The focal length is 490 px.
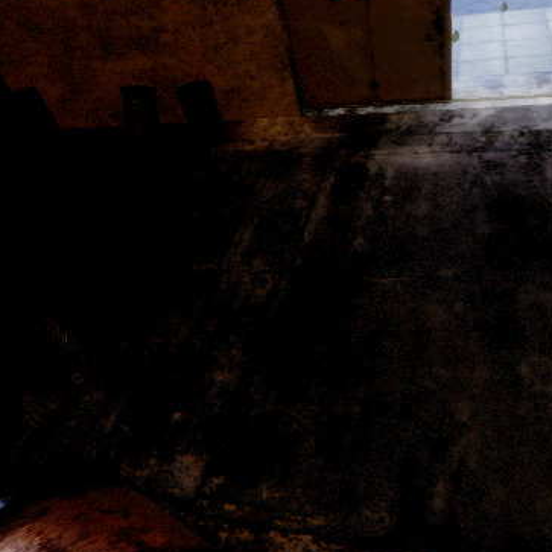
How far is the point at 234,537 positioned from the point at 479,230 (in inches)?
168

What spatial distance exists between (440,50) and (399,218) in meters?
3.46

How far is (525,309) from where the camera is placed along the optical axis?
4.81 metres

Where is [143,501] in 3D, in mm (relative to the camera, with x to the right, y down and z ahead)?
(-753, 1328, 3078)

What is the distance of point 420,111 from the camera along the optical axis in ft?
26.9

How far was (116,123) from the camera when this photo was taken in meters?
10.6

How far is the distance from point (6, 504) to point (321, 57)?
796 cm

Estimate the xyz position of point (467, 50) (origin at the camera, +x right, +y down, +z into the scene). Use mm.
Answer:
(4441, -5187, 10495)

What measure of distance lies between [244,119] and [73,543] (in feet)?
27.2

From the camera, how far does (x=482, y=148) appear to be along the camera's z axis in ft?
23.0

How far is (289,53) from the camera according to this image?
842cm

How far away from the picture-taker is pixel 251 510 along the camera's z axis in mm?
4194

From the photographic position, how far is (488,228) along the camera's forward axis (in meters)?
5.77

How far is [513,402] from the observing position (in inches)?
164

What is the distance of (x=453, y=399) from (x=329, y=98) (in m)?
6.46

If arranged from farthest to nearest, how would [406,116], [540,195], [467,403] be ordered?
[406,116] > [540,195] > [467,403]

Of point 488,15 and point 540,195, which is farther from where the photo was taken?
point 488,15

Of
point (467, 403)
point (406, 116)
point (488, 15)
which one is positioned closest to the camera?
point (467, 403)

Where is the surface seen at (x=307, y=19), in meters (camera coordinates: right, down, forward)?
(0.59, -4.36, 8.05)

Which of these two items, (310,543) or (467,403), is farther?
(467,403)

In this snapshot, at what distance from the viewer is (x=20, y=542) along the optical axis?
2.47 metres

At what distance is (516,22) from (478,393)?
10.8m
